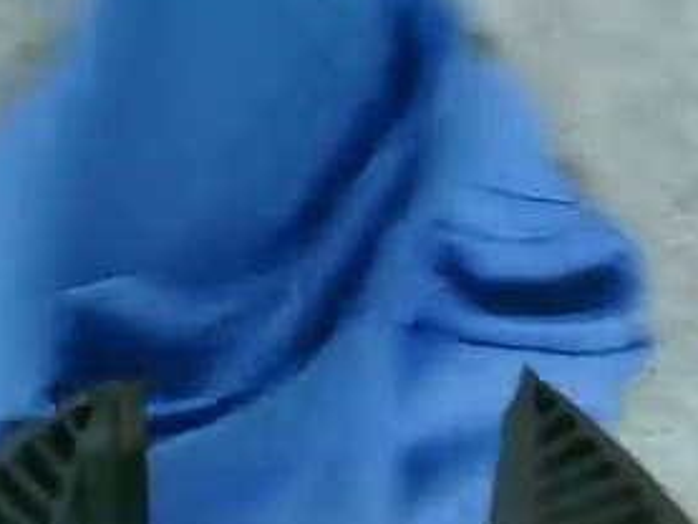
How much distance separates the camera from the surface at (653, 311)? The camera is 21.4 centimeters from the surface at (653, 311).
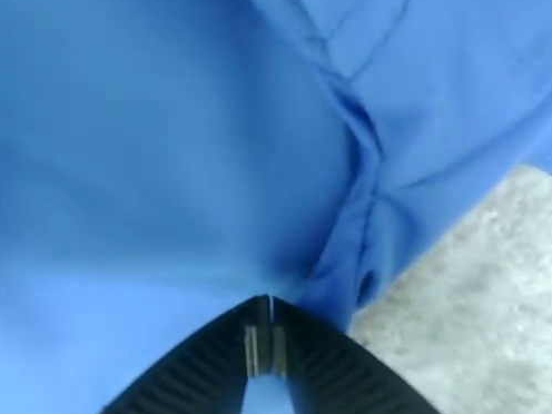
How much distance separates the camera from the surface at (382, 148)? The camera is 11.1 centimeters from the surface at (382, 148).
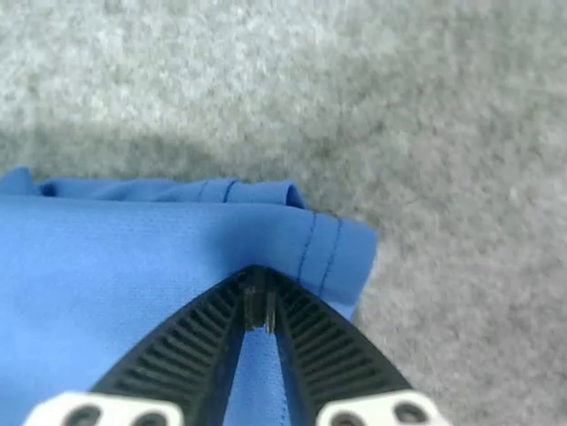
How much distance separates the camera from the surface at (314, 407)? The camera is 7.9 centimeters from the surface at (314, 407).
